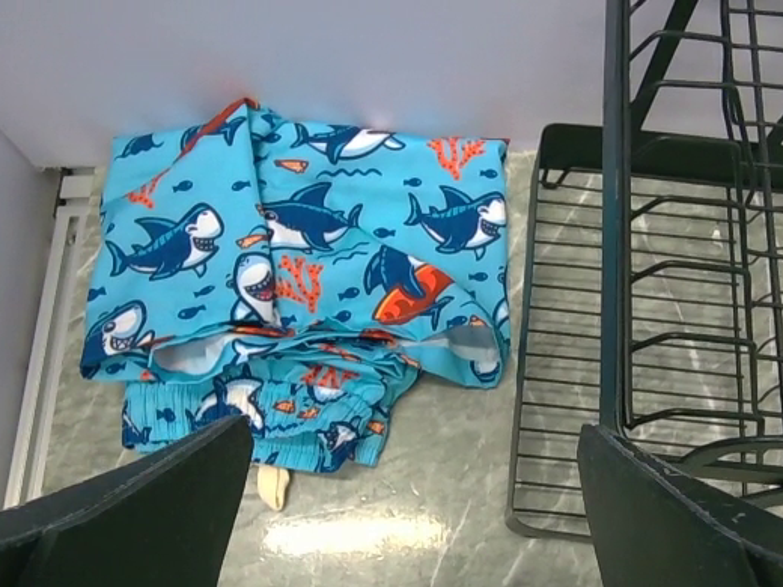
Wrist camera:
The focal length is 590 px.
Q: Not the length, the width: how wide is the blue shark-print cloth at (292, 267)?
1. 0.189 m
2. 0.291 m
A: 2. 0.291 m
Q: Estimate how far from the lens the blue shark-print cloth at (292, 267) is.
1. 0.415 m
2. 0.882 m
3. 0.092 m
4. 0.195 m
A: 1. 0.415 m
